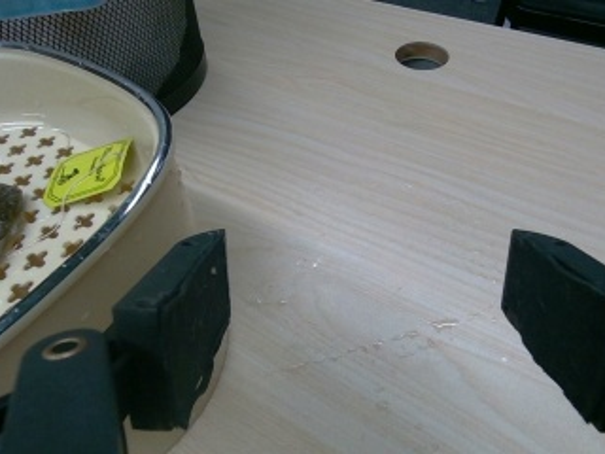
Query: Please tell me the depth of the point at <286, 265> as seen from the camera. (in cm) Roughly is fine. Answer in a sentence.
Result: The distance between the lens and the point at <286, 265> is 25 centimeters.
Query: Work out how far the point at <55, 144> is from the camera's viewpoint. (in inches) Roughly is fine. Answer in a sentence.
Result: The distance between the lens and the point at <55, 144> is 7 inches.
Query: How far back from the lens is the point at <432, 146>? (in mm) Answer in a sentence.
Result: The point at <432, 146> is at a depth of 302 millimeters.
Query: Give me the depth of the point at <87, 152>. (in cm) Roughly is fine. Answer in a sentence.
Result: The point at <87, 152> is at a depth of 16 centimeters.
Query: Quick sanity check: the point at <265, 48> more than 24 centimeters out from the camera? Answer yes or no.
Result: yes
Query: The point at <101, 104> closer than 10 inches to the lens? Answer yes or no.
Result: yes
